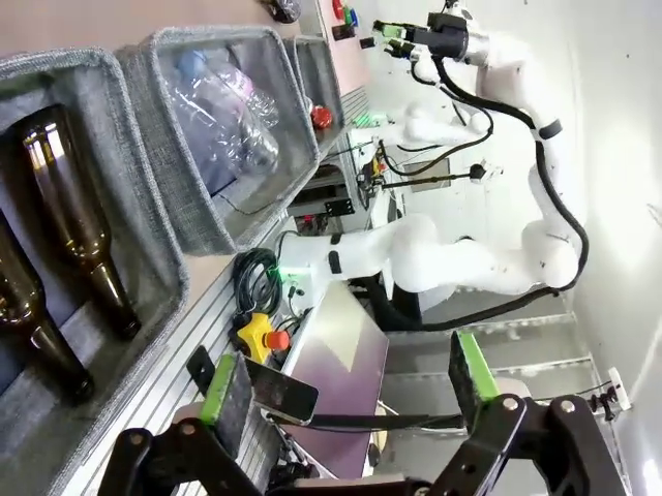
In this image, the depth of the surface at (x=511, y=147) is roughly 290.6cm.
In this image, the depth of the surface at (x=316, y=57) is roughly 77.1cm.
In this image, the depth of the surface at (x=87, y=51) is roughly 19.0cm.
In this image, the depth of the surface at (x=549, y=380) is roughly 254.6cm.
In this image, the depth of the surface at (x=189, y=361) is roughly 58.2cm.
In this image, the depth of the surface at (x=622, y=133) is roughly 212.1cm.
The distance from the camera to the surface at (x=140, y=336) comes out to 27.0cm.
